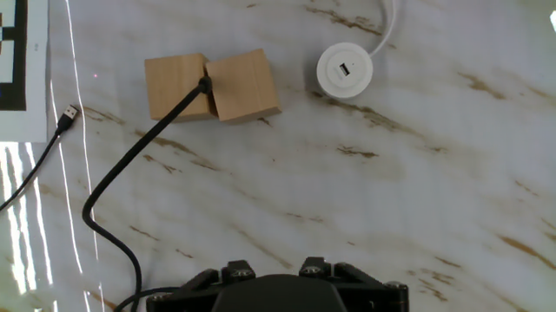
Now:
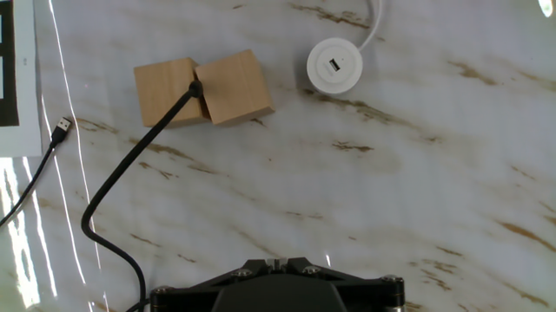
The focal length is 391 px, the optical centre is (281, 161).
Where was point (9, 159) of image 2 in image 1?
[16, 143]
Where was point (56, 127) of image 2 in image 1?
[63, 115]
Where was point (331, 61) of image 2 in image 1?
[341, 65]
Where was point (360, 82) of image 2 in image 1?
[368, 88]
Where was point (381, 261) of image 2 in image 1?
[379, 268]
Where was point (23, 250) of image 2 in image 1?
[21, 236]
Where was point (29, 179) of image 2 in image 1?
[32, 165]
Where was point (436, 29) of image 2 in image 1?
[447, 39]
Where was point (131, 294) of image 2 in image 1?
[127, 286]
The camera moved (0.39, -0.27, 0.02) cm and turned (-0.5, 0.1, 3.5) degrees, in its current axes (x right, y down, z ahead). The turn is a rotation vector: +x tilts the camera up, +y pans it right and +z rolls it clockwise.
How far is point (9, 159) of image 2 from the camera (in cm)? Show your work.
Match in image 1: (16, 143)
Lens distortion: small
Without the rotation = (16, 143) rotated by (0.5, -0.1, -3.5) degrees = (14, 156)
Disparity in x = 14 - 9 = 5 px, too small to triangulate
Depth: about 47.4 cm
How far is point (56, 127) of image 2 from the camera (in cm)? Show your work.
Match in image 1: (63, 115)
Lens distortion: small
Without the rotation = (63, 115) rotated by (0.5, -0.1, -3.5) degrees = (59, 125)
Disparity in x = 59 - 56 = 3 px, too small to triangulate
Depth: about 45.8 cm
